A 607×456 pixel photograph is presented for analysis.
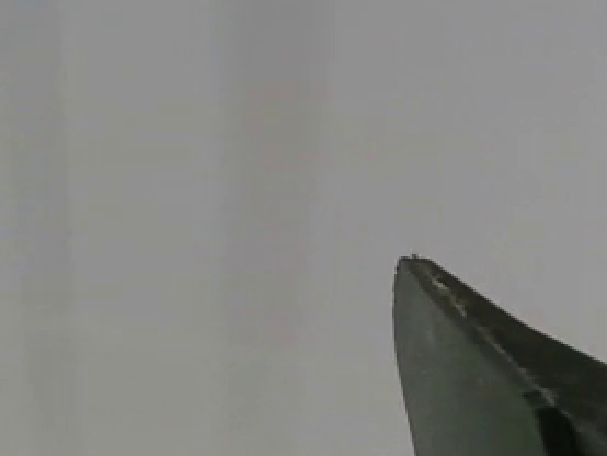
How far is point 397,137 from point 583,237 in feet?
0.499

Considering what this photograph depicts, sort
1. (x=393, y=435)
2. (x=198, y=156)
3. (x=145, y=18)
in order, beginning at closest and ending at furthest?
(x=145, y=18) < (x=198, y=156) < (x=393, y=435)

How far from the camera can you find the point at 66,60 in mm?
631

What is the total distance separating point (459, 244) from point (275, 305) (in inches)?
6.09

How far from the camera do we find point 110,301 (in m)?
0.725

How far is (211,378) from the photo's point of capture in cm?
74.6

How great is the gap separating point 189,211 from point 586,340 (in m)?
0.317

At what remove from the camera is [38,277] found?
0.724m

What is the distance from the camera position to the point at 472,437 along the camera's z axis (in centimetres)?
10.5

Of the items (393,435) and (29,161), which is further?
(393,435)

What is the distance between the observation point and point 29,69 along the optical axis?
0.638 m

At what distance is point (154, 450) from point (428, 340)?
2.333 ft

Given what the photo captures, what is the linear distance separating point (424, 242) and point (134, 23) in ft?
0.884

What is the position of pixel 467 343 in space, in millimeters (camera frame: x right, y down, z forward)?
(19, 14, 106)

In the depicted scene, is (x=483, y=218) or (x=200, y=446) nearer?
(x=483, y=218)

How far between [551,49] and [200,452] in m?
0.460

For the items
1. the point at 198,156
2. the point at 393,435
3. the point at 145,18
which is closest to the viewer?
the point at 145,18

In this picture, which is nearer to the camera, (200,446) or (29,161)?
(29,161)

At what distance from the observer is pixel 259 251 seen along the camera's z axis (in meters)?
0.683

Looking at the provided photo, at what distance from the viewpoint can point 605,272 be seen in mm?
652

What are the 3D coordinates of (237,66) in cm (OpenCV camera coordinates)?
(-4.8, -11.7, 61.6)

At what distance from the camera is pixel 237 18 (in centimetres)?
60.0

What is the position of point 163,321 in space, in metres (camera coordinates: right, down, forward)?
(-0.119, 0.078, 0.727)
